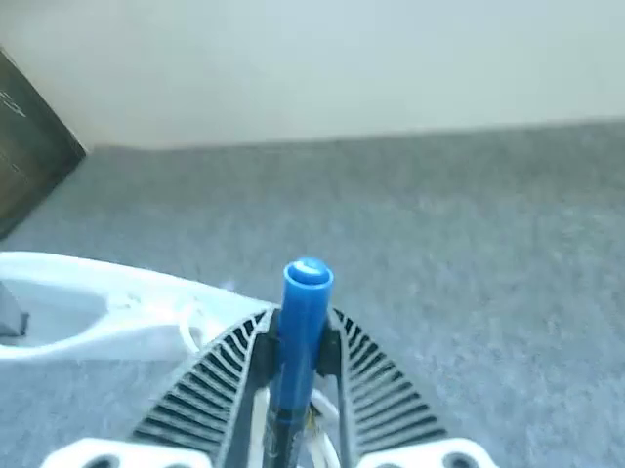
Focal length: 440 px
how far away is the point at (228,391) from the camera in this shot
In camera coordinates, the point at (228,391) has a depth of 0.094 m.

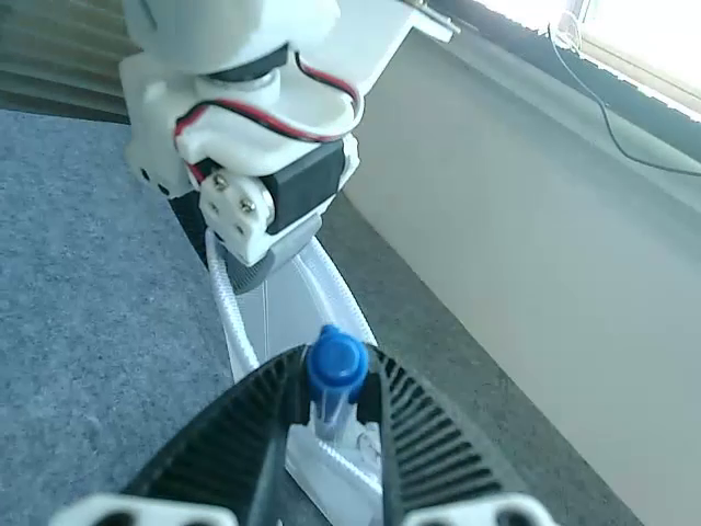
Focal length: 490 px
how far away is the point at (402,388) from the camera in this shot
In camera coordinates, the point at (402,388) has a depth of 0.109 m.

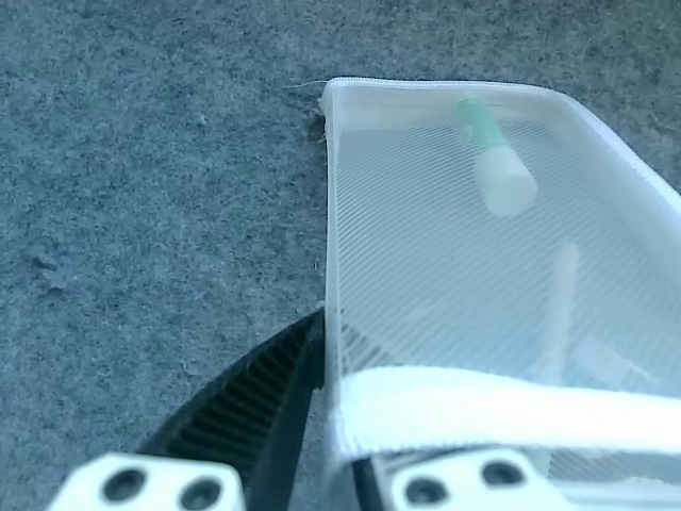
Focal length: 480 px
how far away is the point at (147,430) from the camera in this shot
In camera coordinates, the point at (147,430) has a depth of 0.247 m.

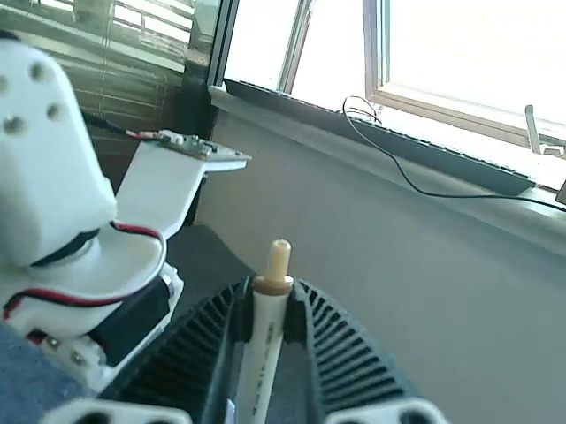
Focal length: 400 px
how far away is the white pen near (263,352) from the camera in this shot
In camera coordinates, the white pen near (263,352) has a depth of 0.125 m.

